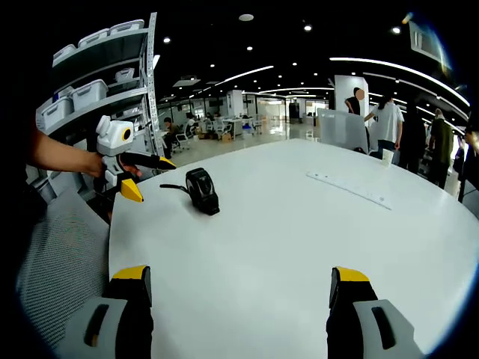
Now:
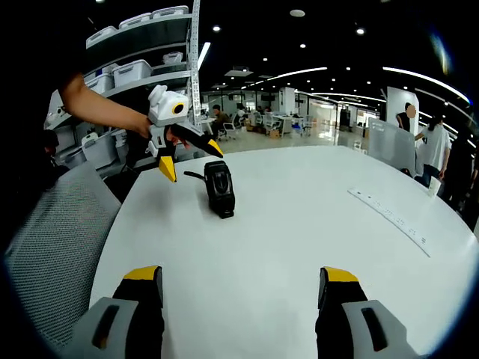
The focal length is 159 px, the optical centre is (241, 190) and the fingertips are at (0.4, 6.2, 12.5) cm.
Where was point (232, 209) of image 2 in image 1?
[217, 206]
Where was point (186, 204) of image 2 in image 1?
[173, 211]
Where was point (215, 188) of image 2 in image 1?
[200, 191]
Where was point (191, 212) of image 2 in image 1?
[181, 216]
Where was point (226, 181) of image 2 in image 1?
[209, 183]
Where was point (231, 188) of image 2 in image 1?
[213, 189]
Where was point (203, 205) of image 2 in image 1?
[189, 208]
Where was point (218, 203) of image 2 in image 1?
[205, 203]
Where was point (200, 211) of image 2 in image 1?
[189, 213]
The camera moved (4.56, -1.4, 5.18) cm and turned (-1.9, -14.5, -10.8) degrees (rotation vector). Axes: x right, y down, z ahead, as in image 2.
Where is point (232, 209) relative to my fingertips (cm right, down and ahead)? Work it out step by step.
Same point in image 1: (217, 206)
Lens distortion: small
Corrected for the turn = (217, 206) rotated by (1.9, 14.5, 10.8) degrees = (255, 200)
Disparity in x = 255 - 232 = 23 px
Pixels from centre = 255 - 241 = 14 px
Depth = (focal length * move right - pixels from centre * move ahead) / disparity = (159 * 4.56 - 14 * 5.18) / 23 = (725.04 - 72.52) / 23 = 652.52 / 23 = 28.4 cm
Right of the camera = (x - centre x) * depth / focal length = (232 - 241) * 28.4 / 159 = -1.6 cm
Down from the camera = (y - centre y) * depth / focal length = (209 - 190) * 28.4 / 159 = 3.4 cm
From the fingertips = (right, down, depth) - fingertips = (-1.6, 3.4, 28.4) - (0.4, 6.2, 12.5) = (-2.0, -2.8, 15.9) cm
Is that point where the fingertips would close? no
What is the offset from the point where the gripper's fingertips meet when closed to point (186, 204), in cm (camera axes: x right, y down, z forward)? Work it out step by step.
Same point in image 1: (173, 211)
Lens distortion: too large to triangulate
Estimated depth ~ 32.1 cm
Right of the camera ~ -11.6 cm
Down from the camera ~ 3.0 cm
From the fingertips = (right, down, depth) - fingertips = (-11.6, 3.0, 32.1) - (0.4, 6.2, 12.5) = (-12.0, -3.2, 19.6) cm
Is that point where the fingertips would close? no
